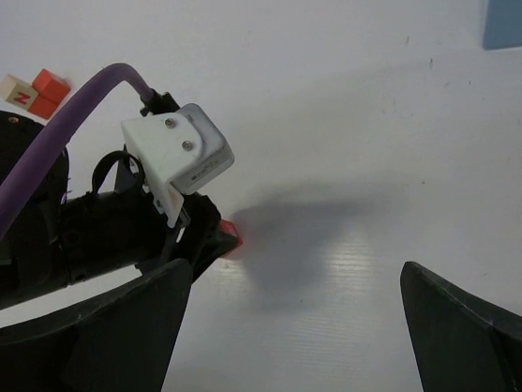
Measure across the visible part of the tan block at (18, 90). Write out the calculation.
Real span ~ 3.3 cm
Opposite edges: (11, 103), (23, 81)
Apparent span = sqrt((23 - 11)**2 + (103 - 81)**2) = 25 px
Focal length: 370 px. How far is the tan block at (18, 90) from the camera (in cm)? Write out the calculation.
Distance from the camera = focal length * real span / apparent span = 370 * 3.3 / 25 = 48.8 cm
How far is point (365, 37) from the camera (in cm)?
38.5
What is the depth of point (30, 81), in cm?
56.1
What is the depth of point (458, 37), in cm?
35.2
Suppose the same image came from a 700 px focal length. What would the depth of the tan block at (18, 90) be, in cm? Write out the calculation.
Distance from the camera = focal length * real span / apparent span = 700 * 3.3 / 25 = 92.4 cm
